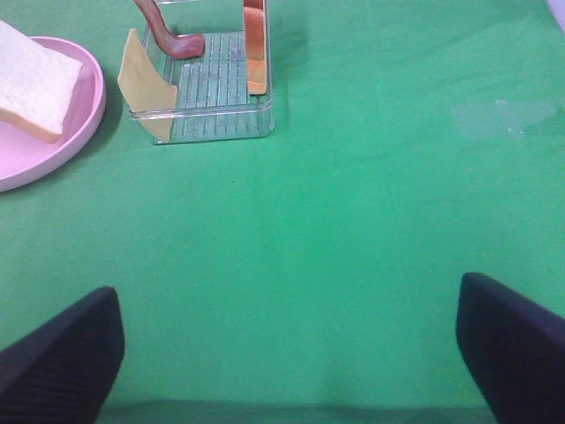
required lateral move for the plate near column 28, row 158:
left
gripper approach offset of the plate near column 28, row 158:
321 millimeters
